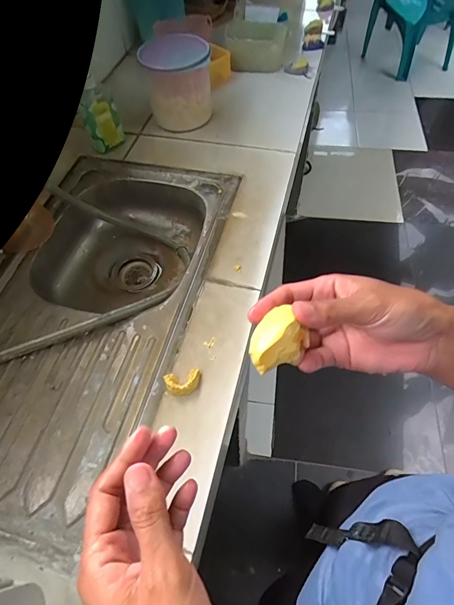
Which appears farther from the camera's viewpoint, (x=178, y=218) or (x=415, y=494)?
(x=178, y=218)

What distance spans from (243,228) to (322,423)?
2.933ft

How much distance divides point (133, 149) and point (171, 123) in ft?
0.373

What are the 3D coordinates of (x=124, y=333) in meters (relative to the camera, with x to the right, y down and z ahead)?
(-0.175, 0.053, 0.605)

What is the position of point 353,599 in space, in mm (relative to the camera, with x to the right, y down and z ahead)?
(127, 299, 357)

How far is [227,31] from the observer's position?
98.3cm

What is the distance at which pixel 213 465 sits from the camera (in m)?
0.503

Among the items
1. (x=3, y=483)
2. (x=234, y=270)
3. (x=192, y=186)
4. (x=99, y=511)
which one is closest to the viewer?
(x=99, y=511)

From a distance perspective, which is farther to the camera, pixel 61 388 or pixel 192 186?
pixel 192 186

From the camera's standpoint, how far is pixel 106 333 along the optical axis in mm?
611

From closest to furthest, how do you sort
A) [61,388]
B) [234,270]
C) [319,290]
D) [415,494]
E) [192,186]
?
[319,290], [415,494], [61,388], [234,270], [192,186]

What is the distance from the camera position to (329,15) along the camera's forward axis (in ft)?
4.074

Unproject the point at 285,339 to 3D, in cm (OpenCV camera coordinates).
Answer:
(3.9, 2.4, 23.5)

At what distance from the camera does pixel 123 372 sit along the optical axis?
0.567m

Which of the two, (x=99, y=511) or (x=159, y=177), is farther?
(x=159, y=177)

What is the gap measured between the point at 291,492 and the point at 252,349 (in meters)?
1.113

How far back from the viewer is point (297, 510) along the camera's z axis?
112.0 centimetres

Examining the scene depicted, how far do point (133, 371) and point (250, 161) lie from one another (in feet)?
1.722

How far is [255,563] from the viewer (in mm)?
1092

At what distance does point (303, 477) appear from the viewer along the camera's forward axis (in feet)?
3.964

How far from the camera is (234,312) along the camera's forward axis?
24.16 inches

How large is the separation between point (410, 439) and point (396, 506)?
99.3 cm

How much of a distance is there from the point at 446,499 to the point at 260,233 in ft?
1.668
